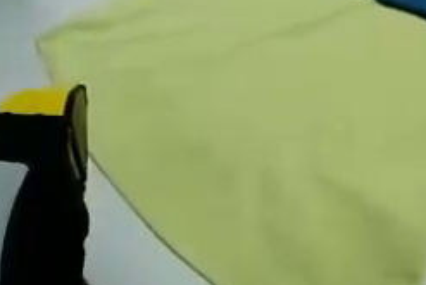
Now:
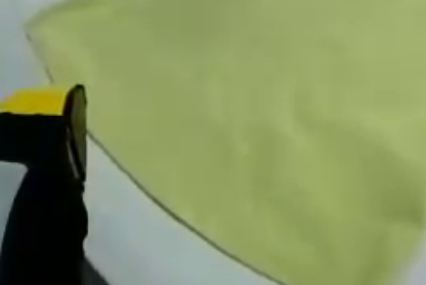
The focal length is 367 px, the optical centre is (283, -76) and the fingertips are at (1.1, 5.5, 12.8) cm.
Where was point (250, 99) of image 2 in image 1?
[257, 146]
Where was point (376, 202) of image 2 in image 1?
[374, 260]
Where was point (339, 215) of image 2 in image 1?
[336, 268]
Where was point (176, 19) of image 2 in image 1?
[188, 55]
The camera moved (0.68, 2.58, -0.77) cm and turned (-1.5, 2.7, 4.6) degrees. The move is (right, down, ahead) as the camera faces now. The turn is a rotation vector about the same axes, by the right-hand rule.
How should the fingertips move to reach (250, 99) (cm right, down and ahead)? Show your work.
Same point in image 1: (257, 146)
Lens distortion: too large to triangulate
Estimated depth ~ 20.4 cm
Right of the camera ~ -2.0 cm
Down from the camera ~ 10.5 cm
From the fingertips = (right, down, depth) - fingertips = (-2.0, 10.5, 20.4) - (1.1, 5.5, 12.8) = (-3.1, 5.0, 7.6) cm
Between the fingers? no
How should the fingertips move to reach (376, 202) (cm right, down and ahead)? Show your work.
Same point in image 1: (374, 260)
Lens distortion: too large to triangulate
Estimated depth ~ 13.3 cm
Right of the camera ~ 4.4 cm
Down from the camera ~ 13.2 cm
From the fingertips = (right, down, depth) - fingertips = (4.4, 13.2, 13.3) - (1.1, 5.5, 12.8) = (3.3, 7.7, 0.5) cm
Between the fingers? no
